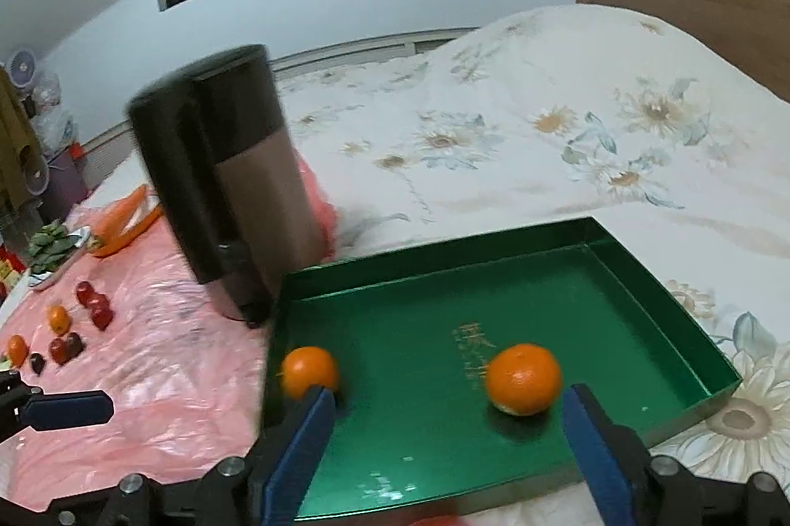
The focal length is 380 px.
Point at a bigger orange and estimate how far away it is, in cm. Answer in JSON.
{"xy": [524, 379], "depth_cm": 20.8}
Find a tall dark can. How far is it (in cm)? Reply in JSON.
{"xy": [225, 171], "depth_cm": 24.4}
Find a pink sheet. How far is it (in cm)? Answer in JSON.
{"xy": [170, 356], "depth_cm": 27.8}
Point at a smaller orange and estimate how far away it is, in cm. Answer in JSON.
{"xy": [310, 371], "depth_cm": 22.4}
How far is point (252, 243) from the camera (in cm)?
29.3
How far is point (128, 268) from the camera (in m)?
0.394
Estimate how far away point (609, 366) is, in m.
0.251
